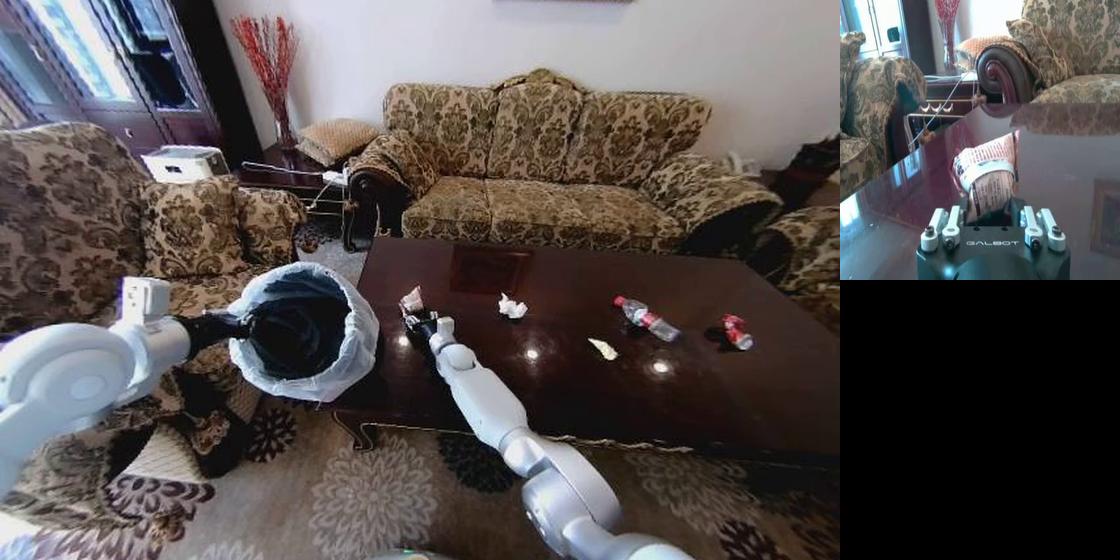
[request] Give me the depth of the surface at (985, 93). Use a full sentence.
[reply] The surface at (985, 93) lies at roughly 1.173m from the camera.
[request] Give me the depth of the crumpled printed paper at (986, 177). Use a full sentence.
[reply] The crumpled printed paper at (986, 177) lies at roughly 0.188m from the camera.
[request] Give me the depth of the surface at (955, 27). Use a full sentence.
[reply] The surface at (955, 27) lies at roughly 2.106m from the camera.
[request] Give me the depth of the surface at (1025, 152). Use a full sentence.
[reply] The surface at (1025, 152) lies at roughly 0.353m from the camera.
[request] Give me the depth of the surface at (873, 64). Use a full sentence.
[reply] The surface at (873, 64) lies at roughly 0.809m from the camera.
[request] Give me the depth of the surface at (918, 120). Use a full sentence.
[reply] The surface at (918, 120) lies at roughly 1.482m from the camera.
[request] What's the depth to the surface at (1004, 120)? Use a full sentence.
[reply] The surface at (1004, 120) is at a depth of 0.513m.
[request] Distance from camera to the surface at (1016, 30): does it exceed 2m?
[reply] no
